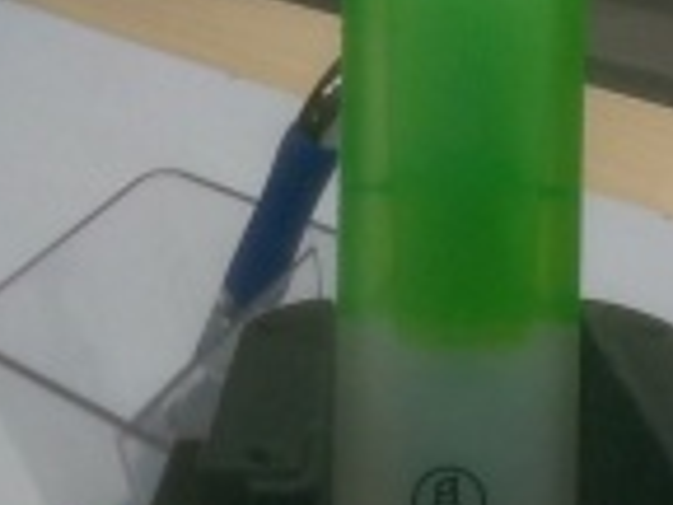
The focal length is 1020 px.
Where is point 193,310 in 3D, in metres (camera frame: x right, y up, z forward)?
(-0.034, -0.014, 0.246)

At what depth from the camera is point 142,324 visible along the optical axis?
0.770ft

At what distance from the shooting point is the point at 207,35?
20.73 inches

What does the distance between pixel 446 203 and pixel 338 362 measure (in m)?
0.016

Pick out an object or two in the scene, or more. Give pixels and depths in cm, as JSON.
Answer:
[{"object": "highlighter", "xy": [460, 362], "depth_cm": 8.1}, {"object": "organizer", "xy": [95, 334], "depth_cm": 22.2}]

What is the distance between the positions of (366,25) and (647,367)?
0.036 m

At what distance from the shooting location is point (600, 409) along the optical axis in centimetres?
8.4

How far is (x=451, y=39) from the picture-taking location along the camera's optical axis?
0.268 feet

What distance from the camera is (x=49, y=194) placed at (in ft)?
1.302

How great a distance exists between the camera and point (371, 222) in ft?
0.270

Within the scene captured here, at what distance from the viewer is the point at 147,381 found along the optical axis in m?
0.242

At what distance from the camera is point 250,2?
1.807ft

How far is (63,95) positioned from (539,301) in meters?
0.400

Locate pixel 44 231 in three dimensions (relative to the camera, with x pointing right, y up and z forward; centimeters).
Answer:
(-10.7, 0.7, 37.9)
